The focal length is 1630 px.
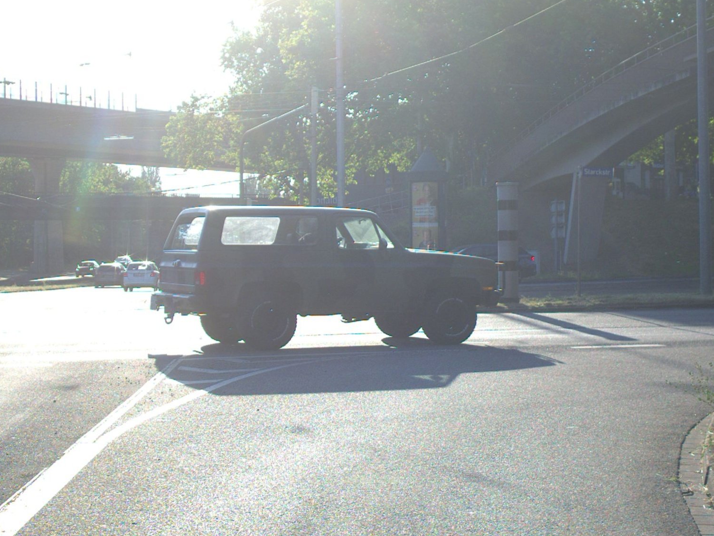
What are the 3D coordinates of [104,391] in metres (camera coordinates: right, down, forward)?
(-2.51, 1.23, 16.19)

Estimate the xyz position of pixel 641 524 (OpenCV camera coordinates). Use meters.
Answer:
(1.56, 1.40, 8.94)

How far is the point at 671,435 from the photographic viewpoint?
510 inches

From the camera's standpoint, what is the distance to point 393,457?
1141 centimetres

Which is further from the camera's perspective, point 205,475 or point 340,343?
point 340,343

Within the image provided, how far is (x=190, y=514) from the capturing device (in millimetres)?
9073

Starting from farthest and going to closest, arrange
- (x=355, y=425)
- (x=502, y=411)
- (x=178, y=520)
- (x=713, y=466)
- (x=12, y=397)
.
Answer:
(x=12, y=397)
(x=502, y=411)
(x=355, y=425)
(x=713, y=466)
(x=178, y=520)

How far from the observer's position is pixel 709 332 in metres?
25.6

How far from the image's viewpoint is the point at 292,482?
404 inches

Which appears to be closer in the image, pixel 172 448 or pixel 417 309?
pixel 172 448

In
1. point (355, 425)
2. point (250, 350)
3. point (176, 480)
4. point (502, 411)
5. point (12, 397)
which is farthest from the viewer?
point (250, 350)

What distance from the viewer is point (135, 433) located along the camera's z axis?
12.8 meters

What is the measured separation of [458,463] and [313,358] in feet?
29.5

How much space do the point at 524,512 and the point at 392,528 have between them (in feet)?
3.01

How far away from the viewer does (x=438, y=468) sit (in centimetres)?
1093

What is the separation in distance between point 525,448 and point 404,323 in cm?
1226

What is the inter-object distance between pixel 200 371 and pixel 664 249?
186 ft

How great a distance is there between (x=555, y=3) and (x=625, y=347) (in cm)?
5634

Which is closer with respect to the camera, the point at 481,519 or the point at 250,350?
the point at 481,519

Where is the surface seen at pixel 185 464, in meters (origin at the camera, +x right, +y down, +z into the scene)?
(-1.16, 1.32, 10.98)

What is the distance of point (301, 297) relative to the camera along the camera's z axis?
21.9 m

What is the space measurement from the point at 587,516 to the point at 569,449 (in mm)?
2880

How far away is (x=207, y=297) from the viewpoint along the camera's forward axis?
70.3 ft
